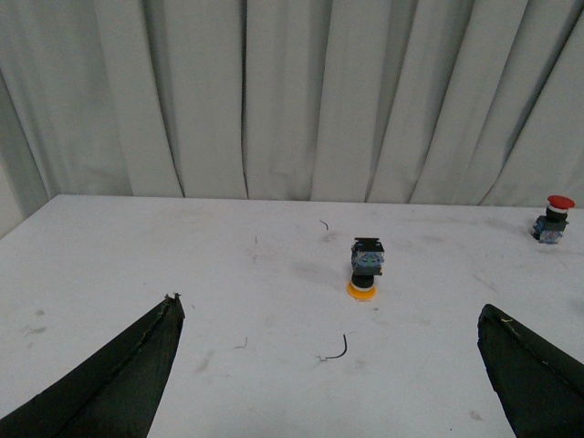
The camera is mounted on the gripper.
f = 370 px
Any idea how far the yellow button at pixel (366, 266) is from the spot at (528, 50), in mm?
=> 416 millimetres.
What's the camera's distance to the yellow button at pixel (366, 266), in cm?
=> 45.0 centimetres.
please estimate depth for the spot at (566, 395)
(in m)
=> 0.071 metres.
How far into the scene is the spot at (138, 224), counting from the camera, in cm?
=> 61.7 centimetres.
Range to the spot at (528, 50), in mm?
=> 537 millimetres.
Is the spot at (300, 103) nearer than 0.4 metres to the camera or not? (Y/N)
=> N.
